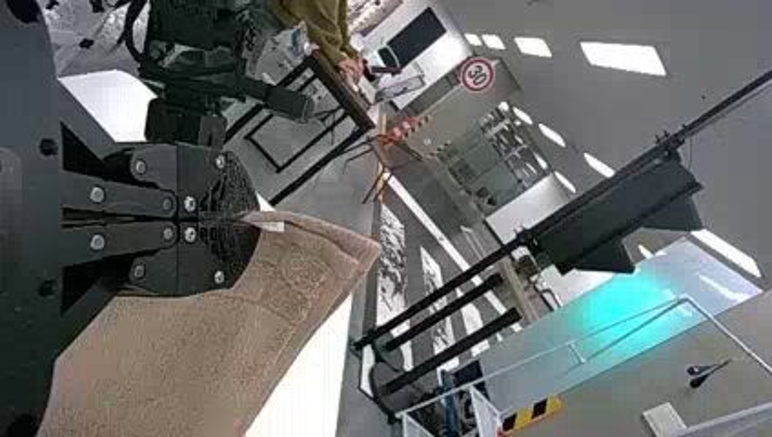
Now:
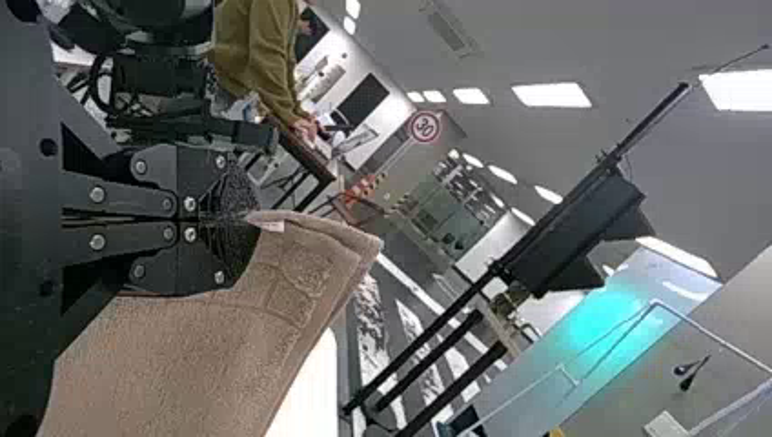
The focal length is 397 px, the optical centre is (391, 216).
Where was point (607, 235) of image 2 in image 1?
[648, 223]
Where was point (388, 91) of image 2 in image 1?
[445, 30]
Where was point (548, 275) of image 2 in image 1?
[576, 254]
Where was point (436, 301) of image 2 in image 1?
[460, 253]
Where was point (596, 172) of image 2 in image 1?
[651, 153]
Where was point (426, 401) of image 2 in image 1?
[435, 349]
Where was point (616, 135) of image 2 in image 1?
[686, 112]
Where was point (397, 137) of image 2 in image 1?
[447, 80]
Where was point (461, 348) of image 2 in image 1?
[478, 304]
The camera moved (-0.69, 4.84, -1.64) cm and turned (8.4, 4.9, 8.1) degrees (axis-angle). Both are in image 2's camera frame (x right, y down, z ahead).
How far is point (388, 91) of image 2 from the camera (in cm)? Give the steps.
Match in image 1: (445, 30)
Lens distortion: small
Corrected for the turn = (445, 30) rotated by (-8.4, -4.9, -8.1) degrees = (388, 94)
Disparity in y = 94 - 91 = 3 px, too small to triangulate
Depth by eye: about 778.6 cm
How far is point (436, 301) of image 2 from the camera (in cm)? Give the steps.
Match in image 1: (460, 253)
Lens distortion: small
Corrected for the turn = (460, 253) rotated by (-8.4, -4.9, -8.1) degrees = (435, 304)
Disparity in y = 304 - 301 = 3 px, too small to triangulate
Depth by eye: about 658.3 cm
